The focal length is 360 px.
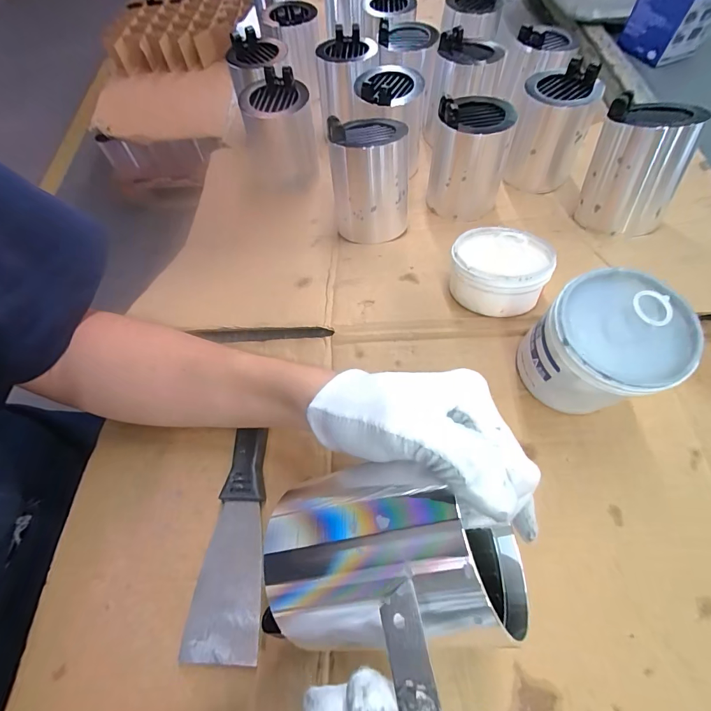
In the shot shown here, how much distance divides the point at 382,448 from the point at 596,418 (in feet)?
0.69

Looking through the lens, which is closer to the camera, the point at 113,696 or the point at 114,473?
the point at 113,696

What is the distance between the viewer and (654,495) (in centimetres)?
25.7

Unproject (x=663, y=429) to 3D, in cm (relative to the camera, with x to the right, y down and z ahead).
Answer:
(23.6, 5.6, 27.7)

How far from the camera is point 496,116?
0.41 metres

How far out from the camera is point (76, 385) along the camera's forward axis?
0.893ft

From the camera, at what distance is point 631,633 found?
0.22m

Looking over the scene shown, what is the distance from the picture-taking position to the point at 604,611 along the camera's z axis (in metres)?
0.23

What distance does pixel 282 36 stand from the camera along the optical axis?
0.57m

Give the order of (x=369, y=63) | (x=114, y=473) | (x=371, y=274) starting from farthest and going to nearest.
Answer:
1. (x=369, y=63)
2. (x=371, y=274)
3. (x=114, y=473)

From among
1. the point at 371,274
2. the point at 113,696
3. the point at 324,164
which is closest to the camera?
the point at 113,696

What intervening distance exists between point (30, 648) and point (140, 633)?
0.260ft

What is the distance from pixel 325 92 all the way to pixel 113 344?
0.51m

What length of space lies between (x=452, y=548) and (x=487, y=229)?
28.8cm

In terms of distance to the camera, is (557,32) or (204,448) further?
(557,32)

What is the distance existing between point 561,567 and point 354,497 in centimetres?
15.7

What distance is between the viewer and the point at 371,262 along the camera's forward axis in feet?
1.32

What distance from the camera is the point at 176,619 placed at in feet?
0.77

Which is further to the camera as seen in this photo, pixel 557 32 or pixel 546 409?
pixel 557 32

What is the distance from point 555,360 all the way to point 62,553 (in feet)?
1.24

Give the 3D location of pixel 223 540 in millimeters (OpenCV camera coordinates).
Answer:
(-92, 129, 253)

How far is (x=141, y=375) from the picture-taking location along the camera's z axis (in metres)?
0.25

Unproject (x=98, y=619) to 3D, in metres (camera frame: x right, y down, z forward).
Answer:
(-0.171, 0.175, 0.240)
